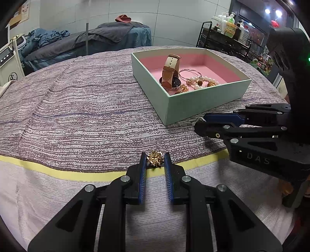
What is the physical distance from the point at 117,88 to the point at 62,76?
0.18m

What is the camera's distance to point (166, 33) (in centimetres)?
101.3

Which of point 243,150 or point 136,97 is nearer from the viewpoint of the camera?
point 243,150

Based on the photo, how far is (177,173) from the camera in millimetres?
86

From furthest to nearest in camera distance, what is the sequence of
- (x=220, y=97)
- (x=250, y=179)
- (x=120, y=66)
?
(x=120, y=66) → (x=220, y=97) → (x=250, y=179)

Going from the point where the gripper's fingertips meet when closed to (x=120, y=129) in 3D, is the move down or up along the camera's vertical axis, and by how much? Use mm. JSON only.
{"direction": "up", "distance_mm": 29}

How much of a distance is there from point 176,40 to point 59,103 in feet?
4.37

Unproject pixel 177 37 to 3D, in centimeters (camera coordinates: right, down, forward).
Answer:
(25.5, -95.4, 103.1)

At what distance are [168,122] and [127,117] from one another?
5.4 centimetres

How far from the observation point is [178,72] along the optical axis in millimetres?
209

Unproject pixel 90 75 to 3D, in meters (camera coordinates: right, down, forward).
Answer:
(-0.141, -0.109, 0.219)

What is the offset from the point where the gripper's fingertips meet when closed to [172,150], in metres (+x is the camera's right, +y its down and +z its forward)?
(0.021, -0.006, 0.002)

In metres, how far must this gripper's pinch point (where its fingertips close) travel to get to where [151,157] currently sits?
0.008

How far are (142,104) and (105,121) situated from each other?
60 millimetres

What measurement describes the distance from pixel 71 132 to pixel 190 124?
0.527 feet

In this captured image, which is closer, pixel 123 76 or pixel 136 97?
pixel 136 97

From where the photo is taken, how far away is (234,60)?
36.4cm

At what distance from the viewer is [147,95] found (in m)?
0.18

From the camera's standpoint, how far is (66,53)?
0.62 meters

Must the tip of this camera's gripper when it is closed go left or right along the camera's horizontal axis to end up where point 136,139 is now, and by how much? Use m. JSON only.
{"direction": "left", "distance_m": 0.021}

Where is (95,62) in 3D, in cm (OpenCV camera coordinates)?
(-16.2, -17.0, 26.4)

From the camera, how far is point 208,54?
0.24m

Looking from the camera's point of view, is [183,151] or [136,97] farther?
[136,97]

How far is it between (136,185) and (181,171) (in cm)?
3.8

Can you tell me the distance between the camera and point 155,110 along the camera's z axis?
0.540 feet

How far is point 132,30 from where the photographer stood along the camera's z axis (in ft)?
1.99

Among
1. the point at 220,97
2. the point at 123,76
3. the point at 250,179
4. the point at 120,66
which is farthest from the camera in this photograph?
the point at 120,66
